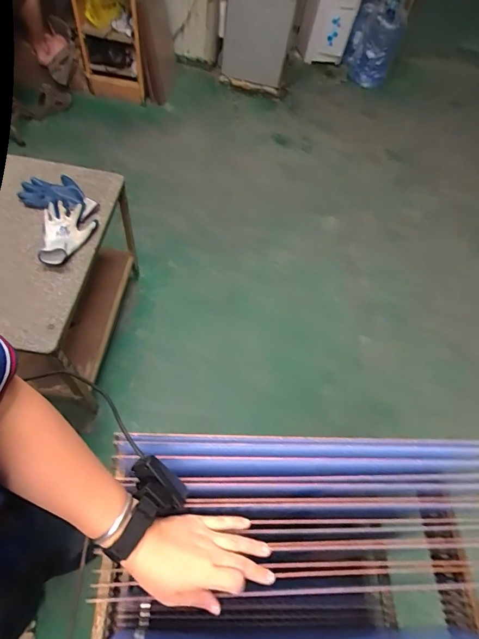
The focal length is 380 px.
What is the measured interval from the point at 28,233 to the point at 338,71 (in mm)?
2181

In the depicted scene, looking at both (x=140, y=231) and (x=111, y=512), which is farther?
(x=140, y=231)

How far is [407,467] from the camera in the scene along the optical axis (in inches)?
21.72

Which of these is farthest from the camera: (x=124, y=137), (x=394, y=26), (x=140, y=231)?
(x=394, y=26)

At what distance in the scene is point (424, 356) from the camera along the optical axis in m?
1.560

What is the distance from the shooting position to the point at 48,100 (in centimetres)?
189.5

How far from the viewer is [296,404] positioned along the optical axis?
56.93 inches

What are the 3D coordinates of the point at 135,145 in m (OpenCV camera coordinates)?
(-0.514, -0.860, 1.884)

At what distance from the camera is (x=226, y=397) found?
1.443 meters

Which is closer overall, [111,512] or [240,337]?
[111,512]

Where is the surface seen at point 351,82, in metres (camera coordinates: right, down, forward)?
(0.687, -1.457, 2.350)

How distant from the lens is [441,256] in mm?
1842

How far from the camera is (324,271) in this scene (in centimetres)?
172.9

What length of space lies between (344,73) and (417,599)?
2.625 meters

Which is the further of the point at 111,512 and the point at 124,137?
the point at 124,137

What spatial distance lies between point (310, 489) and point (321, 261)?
136.6 centimetres

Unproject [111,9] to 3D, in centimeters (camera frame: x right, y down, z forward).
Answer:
(-56.7, -137.1, 169.1)

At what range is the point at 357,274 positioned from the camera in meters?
1.749

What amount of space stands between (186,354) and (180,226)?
64.2cm

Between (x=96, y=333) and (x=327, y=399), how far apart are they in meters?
0.870

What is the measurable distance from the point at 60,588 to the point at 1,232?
96.1cm

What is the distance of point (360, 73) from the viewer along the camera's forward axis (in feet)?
7.484

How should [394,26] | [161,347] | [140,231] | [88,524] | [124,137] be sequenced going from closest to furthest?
[88,524]
[161,347]
[140,231]
[124,137]
[394,26]
